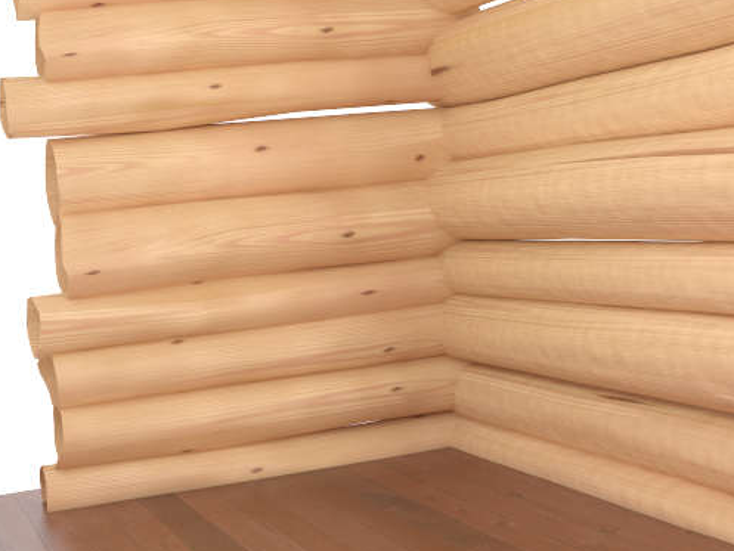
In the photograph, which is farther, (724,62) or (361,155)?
(361,155)

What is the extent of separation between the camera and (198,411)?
23.3ft

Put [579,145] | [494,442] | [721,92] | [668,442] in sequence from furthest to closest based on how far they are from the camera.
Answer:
[494,442]
[579,145]
[668,442]
[721,92]

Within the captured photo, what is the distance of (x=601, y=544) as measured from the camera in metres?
5.45

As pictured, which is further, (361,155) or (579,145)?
(361,155)

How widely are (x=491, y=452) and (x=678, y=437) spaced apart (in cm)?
166

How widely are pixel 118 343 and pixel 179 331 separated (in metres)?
0.33

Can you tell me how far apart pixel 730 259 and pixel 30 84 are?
3.66m

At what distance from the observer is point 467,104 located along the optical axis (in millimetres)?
7617

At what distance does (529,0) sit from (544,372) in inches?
73.6

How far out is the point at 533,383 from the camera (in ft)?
22.9

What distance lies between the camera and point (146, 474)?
23.1 ft

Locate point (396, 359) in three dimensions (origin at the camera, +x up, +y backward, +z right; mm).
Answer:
(-485, -7620, 167)

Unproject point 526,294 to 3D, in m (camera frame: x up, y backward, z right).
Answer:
(-0.10, -6.81, 0.81)

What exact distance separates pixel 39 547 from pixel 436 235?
9.28ft

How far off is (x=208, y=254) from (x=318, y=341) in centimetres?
83

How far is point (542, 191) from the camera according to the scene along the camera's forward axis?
20.5ft

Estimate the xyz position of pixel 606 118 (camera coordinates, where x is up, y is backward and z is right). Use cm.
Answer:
(71, -604, 108)

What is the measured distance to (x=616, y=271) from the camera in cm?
594

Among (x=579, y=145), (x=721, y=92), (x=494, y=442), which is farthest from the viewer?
(x=494, y=442)

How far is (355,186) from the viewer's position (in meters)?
7.53

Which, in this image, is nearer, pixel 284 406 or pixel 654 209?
pixel 654 209

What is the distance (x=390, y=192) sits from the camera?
24.7ft
